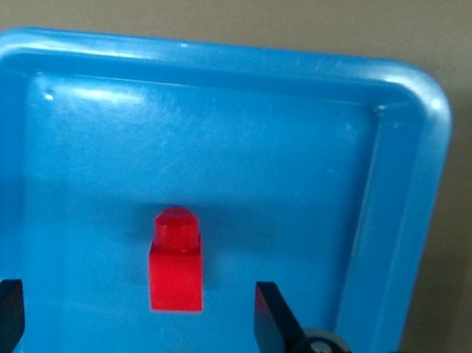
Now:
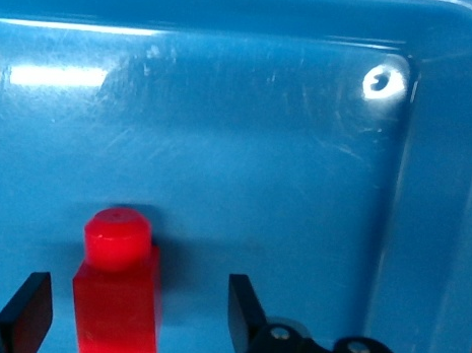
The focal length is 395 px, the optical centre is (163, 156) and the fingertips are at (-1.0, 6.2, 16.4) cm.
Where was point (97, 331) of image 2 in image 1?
[163, 289]
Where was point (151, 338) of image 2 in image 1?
[199, 293]
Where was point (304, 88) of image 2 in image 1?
[301, 129]
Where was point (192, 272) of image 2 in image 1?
[224, 251]
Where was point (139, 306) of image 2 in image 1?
[190, 275]
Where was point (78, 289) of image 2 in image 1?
[151, 261]
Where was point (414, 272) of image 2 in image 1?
[374, 253]
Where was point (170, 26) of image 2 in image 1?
[211, 88]
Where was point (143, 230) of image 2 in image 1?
[194, 224]
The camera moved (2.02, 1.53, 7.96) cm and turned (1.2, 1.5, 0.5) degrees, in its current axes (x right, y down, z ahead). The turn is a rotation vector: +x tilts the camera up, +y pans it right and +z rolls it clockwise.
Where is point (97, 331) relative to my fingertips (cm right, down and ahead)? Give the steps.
Match in image 1: (163, 289)
Lens distortion: small
Without the rotation = (163, 289) rotated by (-1.2, -1.5, -0.5) degrees = (154, 298)
Shift in x = 154 - 97 = 57 px
Pixels from centre = 154 - 163 = -9 px
Depth = (focal length * move right - pixels from centre * move ahead) / shift = (395 * 2.02 - (-9) * 7.96) / 57 = (797.9 - (-71.64)) / 57 = 869.54 / 57 = 15.3 cm
Right of the camera = (x - centre x) * depth / focal length = (97 - 163) * 15.3 / 395 = -2.6 cm
Down from the camera = (y - centre y) * depth / focal length = (331 - 156) * 15.3 / 395 = 6.8 cm
Offset = (right, down, depth) - fingertips = (-2.6, 6.8, 15.3) - (-1.0, 6.2, 16.4) = (-1.6, 0.6, -1.1) cm
Is that point where the fingertips would close? yes
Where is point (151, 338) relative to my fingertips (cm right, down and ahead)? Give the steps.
Match in image 1: (199, 293)
Lens distortion: small
Without the rotation = (199, 293) rotated by (-1.2, -1.5, -0.5) degrees = (190, 302)
Shift in x = 190 - 151 = 39 px
Pixels from centre = 190 - 163 = 27 px
Depth = (focal length * move right - pixels from centre * move ahead) / shift = (395 * 2.02 - 27 * 7.96) / 39 = (797.9 - 214.92) / 39 = 582.98 / 39 = 14.9 cm
Right of the camera = (x - centre x) * depth / focal length = (151 - 163) * 14.9 / 395 = -0.5 cm
Down from the camera = (y - centre y) * depth / focal length = (338 - 156) * 14.9 / 395 = 6.9 cm
Offset = (right, down, depth) - fingertips = (-0.5, 6.9, 14.9) - (-1.0, 6.2, 16.4) = (0.5, 0.7, -1.5) cm
Is that point where the fingertips would close? yes
